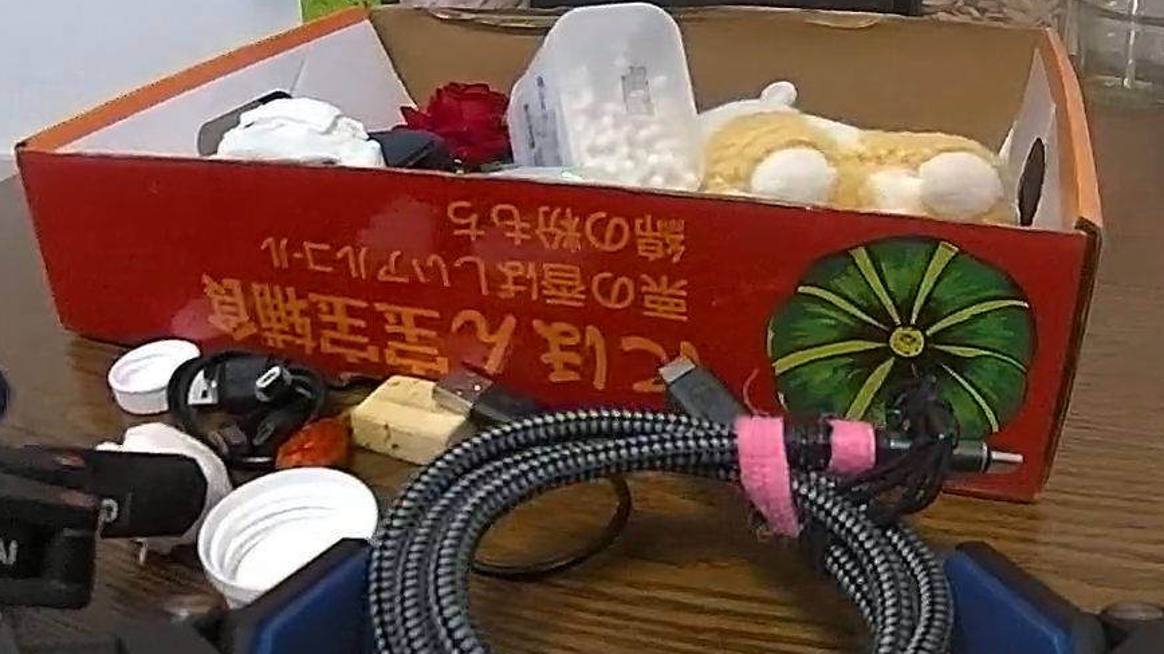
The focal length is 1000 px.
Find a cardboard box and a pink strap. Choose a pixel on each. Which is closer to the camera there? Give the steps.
Cardboard box: pixel (563, 290), depth ≈ 23.8 cm
Pink strap: pixel (765, 465), depth ≈ 16.3 cm
Compare the depths: 16.3 < 23.8
Closer to the camera: pink strap
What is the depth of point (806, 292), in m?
0.219
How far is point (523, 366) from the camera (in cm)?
25.4
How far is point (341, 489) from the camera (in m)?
0.215
